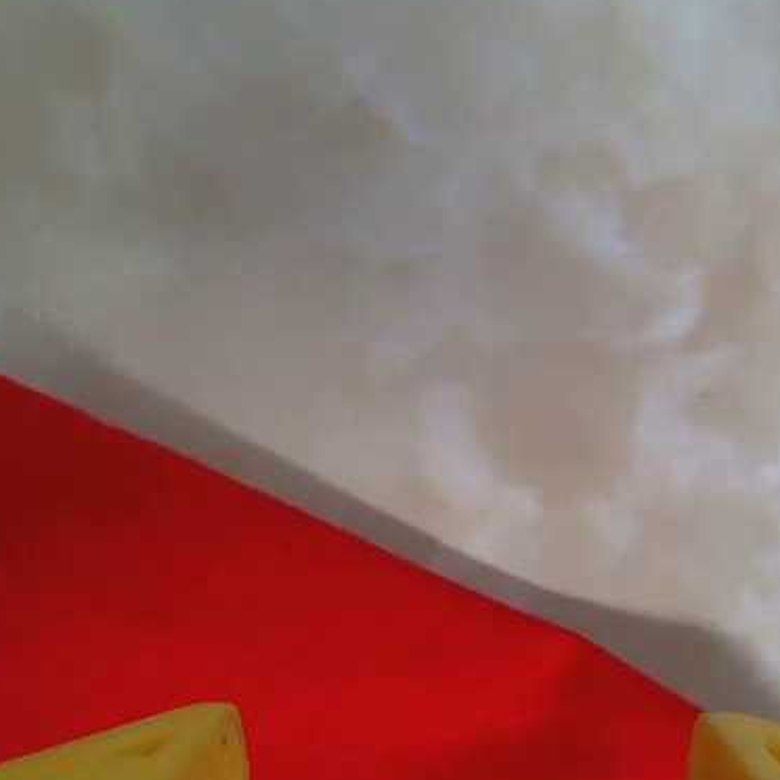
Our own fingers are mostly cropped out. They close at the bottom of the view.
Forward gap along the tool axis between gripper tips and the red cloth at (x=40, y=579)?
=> Around 3.5cm to go.
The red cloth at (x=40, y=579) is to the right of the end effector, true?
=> no
